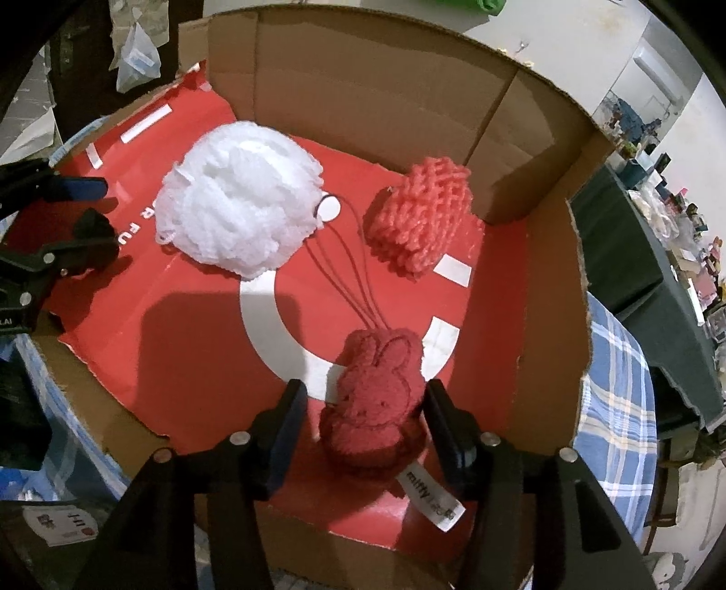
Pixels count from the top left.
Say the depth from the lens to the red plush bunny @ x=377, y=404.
about 10.9 centimeters
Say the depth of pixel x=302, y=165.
about 12.3 centimeters
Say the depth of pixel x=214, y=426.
about 11.2 centimeters
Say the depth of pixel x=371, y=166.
about 22.0 centimeters
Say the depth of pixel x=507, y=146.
about 15.8 centimeters
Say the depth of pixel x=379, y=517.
about 10.9 centimeters
